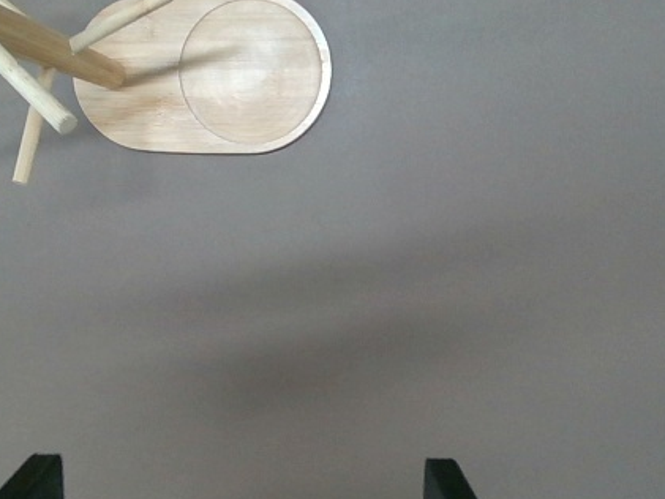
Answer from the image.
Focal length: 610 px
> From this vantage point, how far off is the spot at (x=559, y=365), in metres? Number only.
0.565
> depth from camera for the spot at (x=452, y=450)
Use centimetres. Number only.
57.4
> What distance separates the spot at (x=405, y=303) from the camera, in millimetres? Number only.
550
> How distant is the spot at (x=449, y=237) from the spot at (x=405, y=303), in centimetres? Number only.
7.0
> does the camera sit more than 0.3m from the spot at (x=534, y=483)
Yes.
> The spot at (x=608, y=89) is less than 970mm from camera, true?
Yes.
